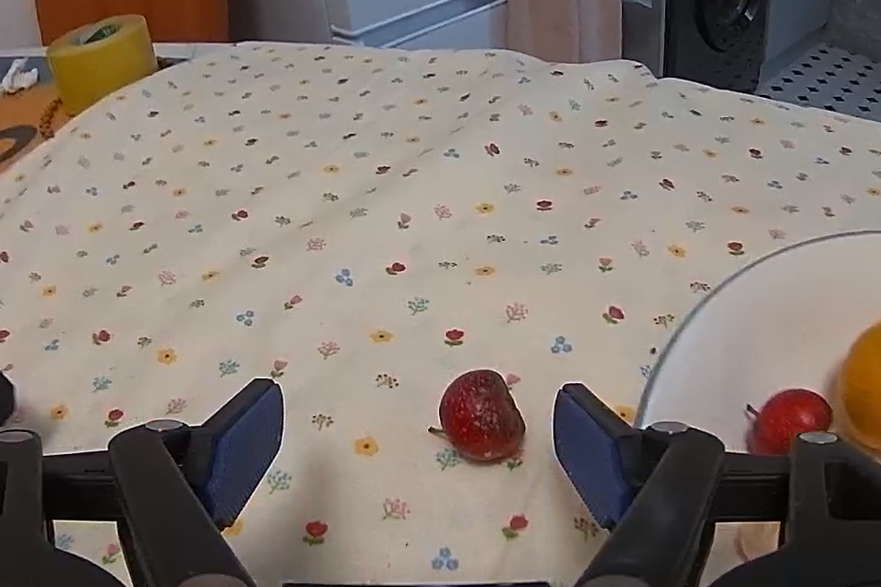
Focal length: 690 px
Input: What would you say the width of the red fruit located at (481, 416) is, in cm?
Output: Best guess: 2.3 centimeters.
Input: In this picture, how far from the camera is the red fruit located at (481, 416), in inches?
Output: The red fruit located at (481, 416) sits about 7.4 inches away.
